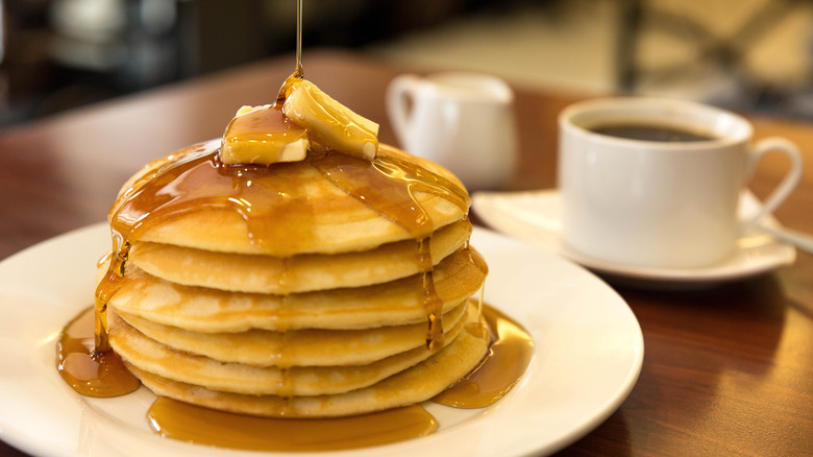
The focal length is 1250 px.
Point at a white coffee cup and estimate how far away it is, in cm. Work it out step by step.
Pixel: (659, 183)
Endpoints: (559, 183), (796, 183)
Size in the image = 796 - 559 = 237 px
True size ≈ 10.5 cm
Depth = focal length × true size / size in the image = 1250 × 10.5 / 237 = 55.4 cm
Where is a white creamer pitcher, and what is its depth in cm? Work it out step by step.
Pixel: (458, 124)
Endpoints: (390, 82), (516, 160)
Size in the image = √((516 - 390)² + (160 - 82)²) = 148 px
True size ≈ 8.0 cm
Depth = focal length × true size / size in the image = 1250 × 8.0 / 148 = 67.6 cm
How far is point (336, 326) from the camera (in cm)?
40.8
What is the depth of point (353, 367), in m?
0.42
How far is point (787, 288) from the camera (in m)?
0.55
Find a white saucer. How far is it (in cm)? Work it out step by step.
Pixel: (547, 236)
Endpoints: (475, 211), (788, 264)
Size in the image = √((788 - 475)² + (264 - 211)²) = 317 px
True size ≈ 14.9 cm
Depth = focal length × true size / size in the image = 1250 × 14.9 / 317 = 58.8 cm
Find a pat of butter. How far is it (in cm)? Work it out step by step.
Pixel: (330, 121)
Endpoints: (288, 94), (376, 150)
Size in the image = √((376 - 288)² + (150 - 94)²) = 104 px
True size ≈ 3.7 cm
Depth = focal length × true size / size in the image = 1250 × 3.7 / 104 = 44.5 cm
